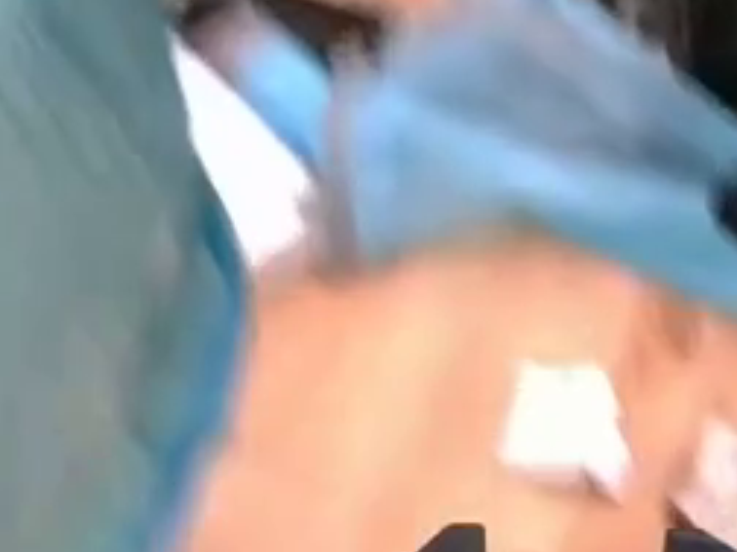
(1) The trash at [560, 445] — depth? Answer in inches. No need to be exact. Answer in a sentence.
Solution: The photo places the trash at [560, 445] at a depth of 20 in.
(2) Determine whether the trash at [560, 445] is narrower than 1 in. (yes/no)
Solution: no
